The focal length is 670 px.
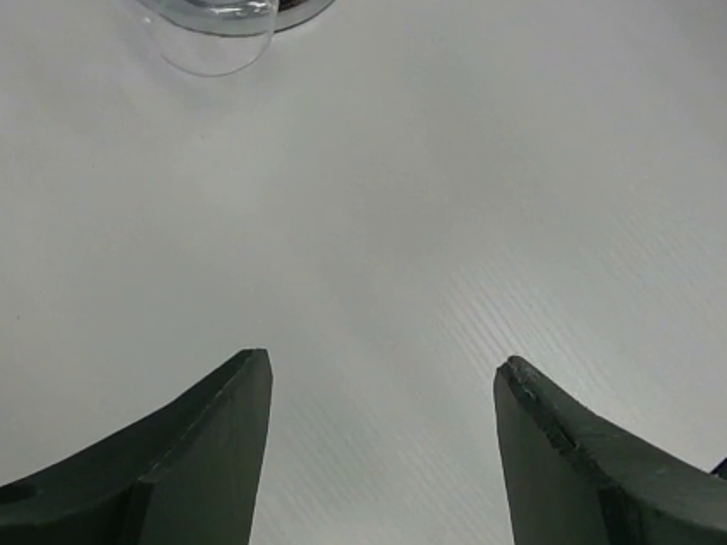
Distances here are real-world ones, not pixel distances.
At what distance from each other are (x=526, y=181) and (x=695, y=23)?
6.61 inches

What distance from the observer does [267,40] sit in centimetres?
39.3

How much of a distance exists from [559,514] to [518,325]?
0.277 m

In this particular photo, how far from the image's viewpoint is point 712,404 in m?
0.367

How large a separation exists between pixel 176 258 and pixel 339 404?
11.5 centimetres

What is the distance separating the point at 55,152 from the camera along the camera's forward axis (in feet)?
1.188

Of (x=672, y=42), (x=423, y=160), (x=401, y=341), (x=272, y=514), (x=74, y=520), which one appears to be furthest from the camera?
(x=672, y=42)

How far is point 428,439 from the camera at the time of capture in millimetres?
345

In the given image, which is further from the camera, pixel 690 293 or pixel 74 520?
pixel 690 293

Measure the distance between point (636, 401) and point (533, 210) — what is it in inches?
4.73

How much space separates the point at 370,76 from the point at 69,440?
255 mm

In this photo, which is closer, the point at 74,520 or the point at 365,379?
the point at 74,520

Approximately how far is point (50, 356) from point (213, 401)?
25.9 centimetres

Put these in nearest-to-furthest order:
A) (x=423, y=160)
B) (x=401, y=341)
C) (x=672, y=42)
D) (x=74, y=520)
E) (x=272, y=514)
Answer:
(x=74, y=520) → (x=272, y=514) → (x=401, y=341) → (x=423, y=160) → (x=672, y=42)

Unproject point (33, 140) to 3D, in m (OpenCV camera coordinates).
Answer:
(-0.177, -0.071, 0.362)

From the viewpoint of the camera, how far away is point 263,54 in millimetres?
391

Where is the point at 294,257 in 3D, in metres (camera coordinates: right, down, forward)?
(-0.037, -0.008, 0.362)

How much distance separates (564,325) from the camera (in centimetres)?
36.9

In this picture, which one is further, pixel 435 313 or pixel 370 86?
pixel 370 86

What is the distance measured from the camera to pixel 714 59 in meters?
0.426

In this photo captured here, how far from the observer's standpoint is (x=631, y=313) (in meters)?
0.375

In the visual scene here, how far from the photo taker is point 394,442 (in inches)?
13.49

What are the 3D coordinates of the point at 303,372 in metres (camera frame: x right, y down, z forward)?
(-0.031, 0.052, 0.347)
